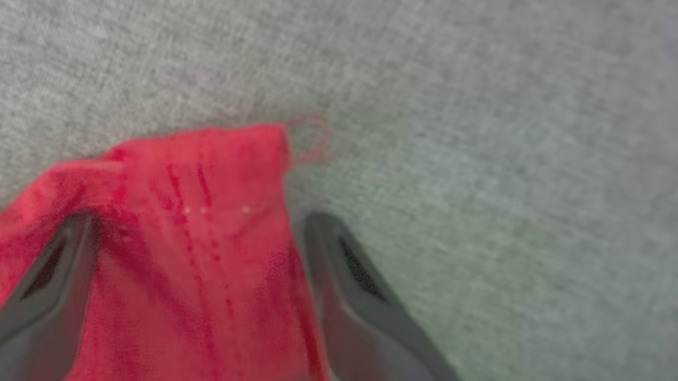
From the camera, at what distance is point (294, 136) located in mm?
96

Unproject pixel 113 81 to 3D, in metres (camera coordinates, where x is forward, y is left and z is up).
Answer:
(0.085, 0.038, 0.019)

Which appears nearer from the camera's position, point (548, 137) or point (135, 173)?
point (135, 173)

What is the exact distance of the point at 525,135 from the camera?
0.11 m

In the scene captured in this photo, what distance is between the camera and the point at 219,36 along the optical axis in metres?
0.09

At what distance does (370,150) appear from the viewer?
100 mm

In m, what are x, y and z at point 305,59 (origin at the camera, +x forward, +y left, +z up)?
(0.095, 0.006, 0.023)

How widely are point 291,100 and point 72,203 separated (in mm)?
42

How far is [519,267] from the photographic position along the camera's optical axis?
4.37 inches

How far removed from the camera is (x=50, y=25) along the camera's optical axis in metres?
0.08

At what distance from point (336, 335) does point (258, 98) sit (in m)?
0.04

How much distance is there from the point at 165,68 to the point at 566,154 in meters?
0.07

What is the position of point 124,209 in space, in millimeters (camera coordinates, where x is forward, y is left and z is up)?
(86, 36, -3)

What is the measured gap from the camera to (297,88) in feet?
0.31

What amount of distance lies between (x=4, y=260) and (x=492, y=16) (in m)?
0.10

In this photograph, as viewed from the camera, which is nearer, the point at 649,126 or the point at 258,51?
the point at 258,51

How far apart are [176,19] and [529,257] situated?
7.8cm

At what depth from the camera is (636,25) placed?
116mm

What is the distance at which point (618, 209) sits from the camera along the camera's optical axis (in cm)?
11.7
